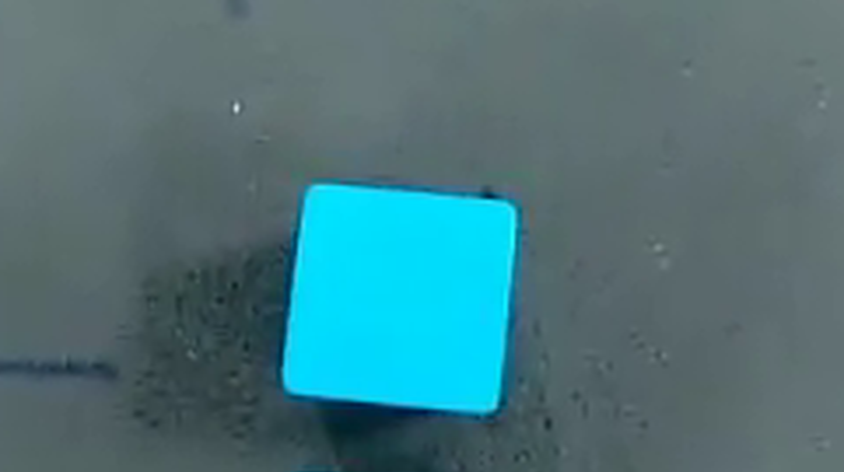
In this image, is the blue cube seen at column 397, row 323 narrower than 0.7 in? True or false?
false

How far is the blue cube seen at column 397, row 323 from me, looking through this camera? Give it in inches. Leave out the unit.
3.9

